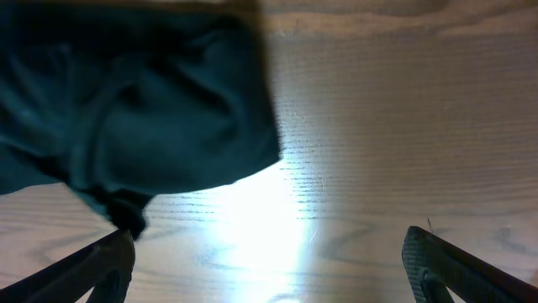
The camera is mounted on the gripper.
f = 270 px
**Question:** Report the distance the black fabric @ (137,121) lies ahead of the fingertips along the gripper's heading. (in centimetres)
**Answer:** 14.3 centimetres

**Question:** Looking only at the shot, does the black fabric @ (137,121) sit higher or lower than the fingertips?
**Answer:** higher

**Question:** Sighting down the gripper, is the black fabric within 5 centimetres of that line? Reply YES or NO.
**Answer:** NO

